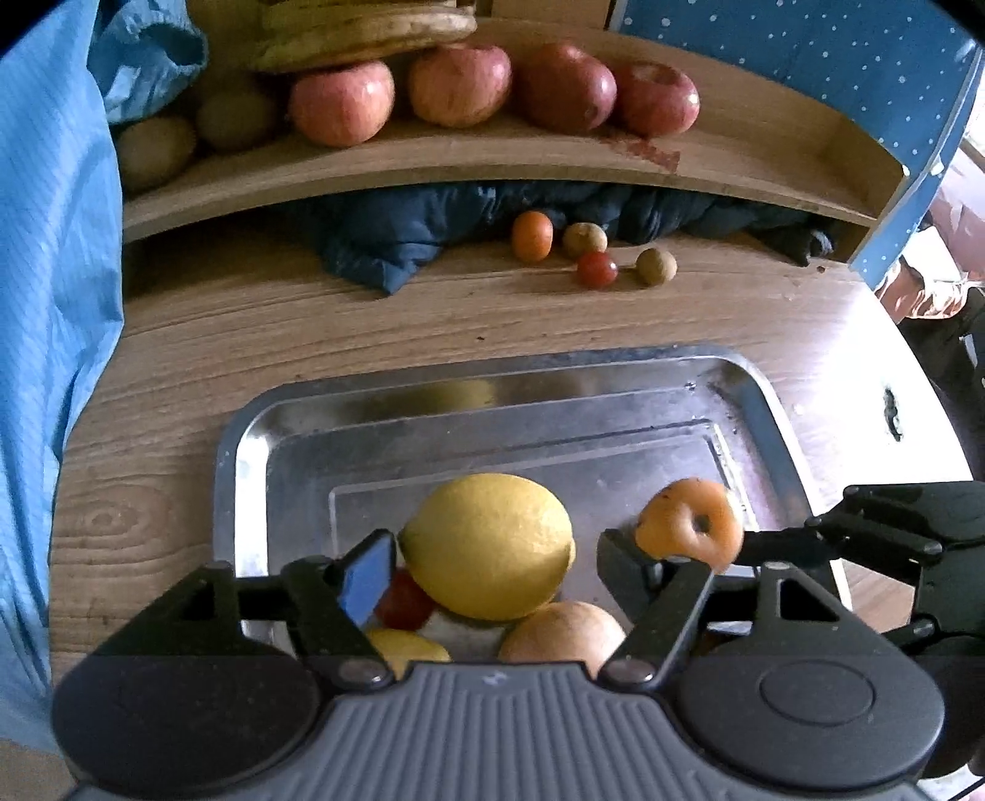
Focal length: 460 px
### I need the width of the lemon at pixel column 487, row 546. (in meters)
0.057 m.

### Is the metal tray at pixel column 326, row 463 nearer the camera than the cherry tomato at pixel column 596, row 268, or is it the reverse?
The metal tray.

